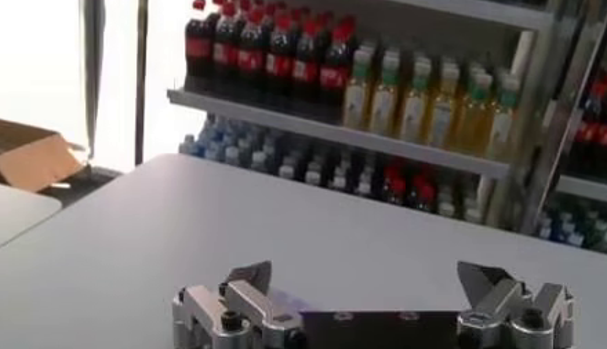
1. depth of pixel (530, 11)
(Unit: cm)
96.3 centimeters
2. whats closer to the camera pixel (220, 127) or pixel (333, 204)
pixel (333, 204)
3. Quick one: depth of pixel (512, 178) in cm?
105.8 centimeters
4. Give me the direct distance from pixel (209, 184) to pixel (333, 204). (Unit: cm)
16.4 centimeters
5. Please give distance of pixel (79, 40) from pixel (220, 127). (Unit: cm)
95.8 centimeters
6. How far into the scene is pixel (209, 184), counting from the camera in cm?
60.5 centimeters
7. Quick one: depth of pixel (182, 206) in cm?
54.7 centimeters
